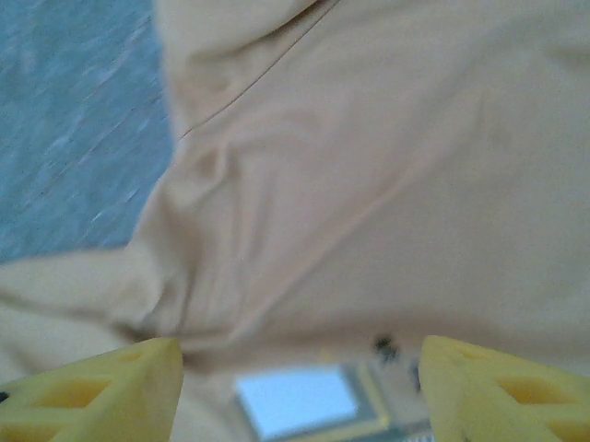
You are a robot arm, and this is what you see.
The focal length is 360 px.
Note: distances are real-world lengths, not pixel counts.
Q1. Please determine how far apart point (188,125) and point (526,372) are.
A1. 0.179 m or so.

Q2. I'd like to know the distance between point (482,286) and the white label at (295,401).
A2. It comes to 0.110 m.

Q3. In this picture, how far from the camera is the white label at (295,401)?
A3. It's 0.187 m away.

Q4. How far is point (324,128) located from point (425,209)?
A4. Approximately 0.057 m.

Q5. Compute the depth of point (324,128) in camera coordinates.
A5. It's roughly 0.163 m from the lens.

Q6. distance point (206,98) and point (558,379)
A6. It's about 0.179 m.

